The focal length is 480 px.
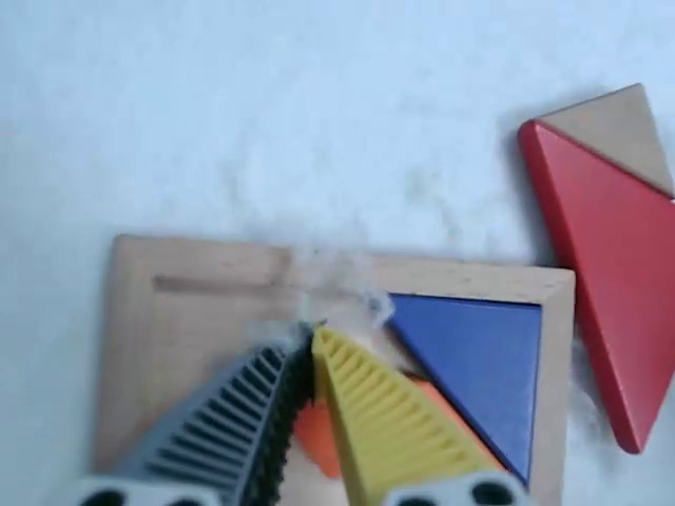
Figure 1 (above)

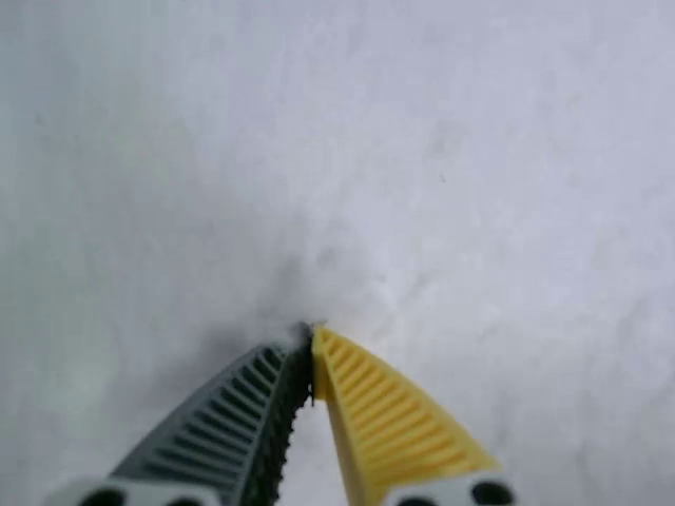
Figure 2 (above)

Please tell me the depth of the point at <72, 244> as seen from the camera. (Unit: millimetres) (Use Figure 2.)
approx. 123 millimeters
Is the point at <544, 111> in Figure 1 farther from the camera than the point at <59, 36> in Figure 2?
yes
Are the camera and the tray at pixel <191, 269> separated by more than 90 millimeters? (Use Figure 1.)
yes
